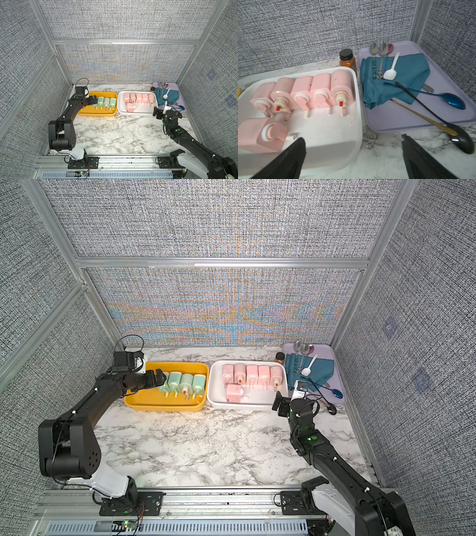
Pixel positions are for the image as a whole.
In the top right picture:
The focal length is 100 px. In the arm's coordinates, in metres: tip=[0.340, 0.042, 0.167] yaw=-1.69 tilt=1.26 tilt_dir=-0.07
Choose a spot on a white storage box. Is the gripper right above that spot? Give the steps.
White storage box: at (322, 158)
Spot straight below the gripper: (364, 171)
Gap right in the picture ≈ -0.096 m
Gap up in the picture ≈ 0.025 m
Picture right, in the arm's axes = (cos(yaw), sin(yaw)) = (cos(-1.69), sin(-1.69)) = (-0.119, -0.993)
Picture up, in the arm's axes = (-sin(yaw), cos(yaw)) = (0.993, -0.119)
Move = gap right · picture right + gap up · picture up = -0.096 · (-0.119, -0.993) + 0.025 · (0.993, -0.119) = (0.036, 0.092) m
Target = tip + move = (0.340, 0.042) + (0.036, 0.092) = (0.376, 0.134) m
Length of the move = √(0.036² + 0.092²) = 0.099 m
Lined up (within 0.02 m)? 0.099 ≥ 0.02, so no
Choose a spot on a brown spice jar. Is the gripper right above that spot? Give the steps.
Brown spice jar: at (347, 60)
Spot straight below the gripper: (364, 171)
Gap right in the picture ≈ -0.028 m
Gap up in the picture ≈ 0.241 m
Picture right, in the arm's axes = (cos(yaw), sin(yaw)) = (cos(-1.69), sin(-1.69)) = (-0.119, -0.993)
Picture up, in the arm's axes = (-sin(yaw), cos(yaw)) = (0.993, -0.119)
Move = gap right · picture right + gap up · picture up = -0.028 · (-0.119, -0.993) + 0.241 · (0.993, -0.119) = (0.243, -0.001) m
Target = tip + move = (0.340, 0.042) + (0.243, -0.001) = (0.583, 0.041) m
Length of the move = √(0.243² + (-0.001)²) = 0.243 m
Lined up (within 0.02 m)? 0.243 ≥ 0.02, so no
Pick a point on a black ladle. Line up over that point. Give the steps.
Black ladle: at (461, 139)
Spot straight below the gripper: (364, 171)
Gap right in the picture ≈ 0.201 m
Gap up in the picture ≈ 0.044 m
Picture right, in the arm's axes = (cos(yaw), sin(yaw)) = (cos(-1.69), sin(-1.69)) = (-0.119, -0.993)
Picture up, in the arm's axes = (-sin(yaw), cos(yaw)) = (0.993, -0.119)
Move = gap right · picture right + gap up · picture up = 0.201 · (-0.119, -0.993) + 0.044 · (0.993, -0.119) = (0.020, -0.205) m
Target = tip + move = (0.340, 0.042) + (0.020, -0.205) = (0.360, -0.163) m
Length of the move = √(0.020² + (-0.205)²) = 0.206 m
Already lined up (within 0.02 m)? 0.206 ≥ 0.02, so no
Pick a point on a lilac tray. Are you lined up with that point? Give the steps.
Lilac tray: at (415, 123)
Spot straight below the gripper: (364, 171)
Gap right in the picture ≈ 0.131 m
Gap up in the picture ≈ 0.085 m
Picture right, in the arm's axes = (cos(yaw), sin(yaw)) = (cos(-1.69), sin(-1.69)) = (-0.119, -0.993)
Picture up, in the arm's axes = (-sin(yaw), cos(yaw)) = (0.993, -0.119)
Move = gap right · picture right + gap up · picture up = 0.131 · (-0.119, -0.993) + 0.085 · (0.993, -0.119) = (0.069, -0.140) m
Target = tip + move = (0.340, 0.042) + (0.069, -0.140) = (0.409, -0.098) m
Length of the move = √(0.069² + (-0.140)²) = 0.156 m
Lined up (within 0.02 m)? 0.156 ≥ 0.02, so no
